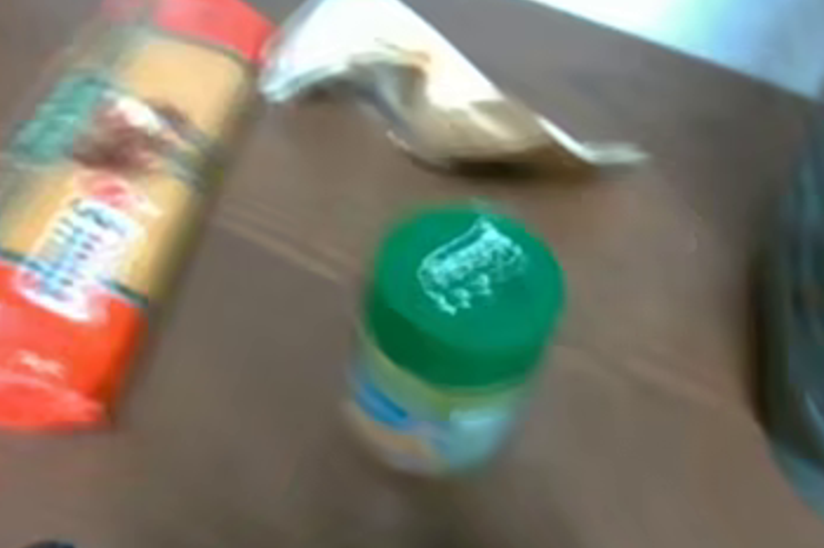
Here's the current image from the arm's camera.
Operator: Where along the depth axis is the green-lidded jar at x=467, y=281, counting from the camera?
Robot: Roughly 9.7 in
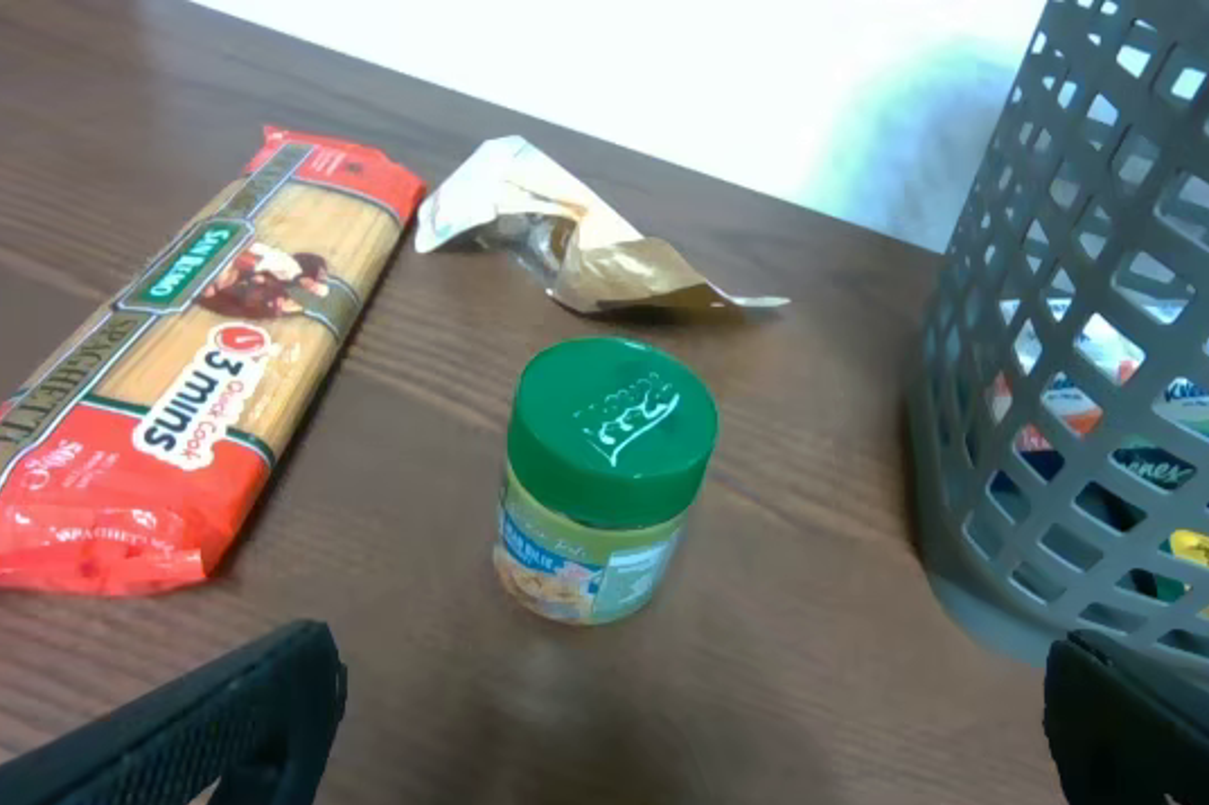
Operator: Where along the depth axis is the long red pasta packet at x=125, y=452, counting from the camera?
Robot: Roughly 9.2 in
